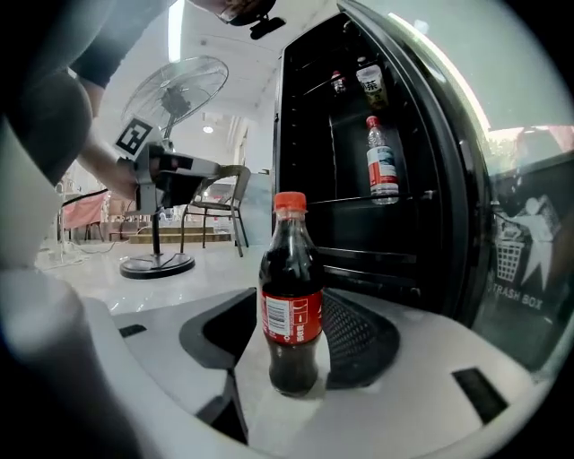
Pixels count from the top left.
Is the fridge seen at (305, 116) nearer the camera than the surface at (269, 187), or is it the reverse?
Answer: fridge seen at (305, 116)
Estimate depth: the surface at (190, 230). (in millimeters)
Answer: 1881
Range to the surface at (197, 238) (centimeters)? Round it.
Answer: 170
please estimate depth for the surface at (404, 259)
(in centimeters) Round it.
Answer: 19
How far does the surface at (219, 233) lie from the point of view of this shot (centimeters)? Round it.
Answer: 193
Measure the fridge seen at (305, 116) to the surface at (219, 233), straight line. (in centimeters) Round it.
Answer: 196
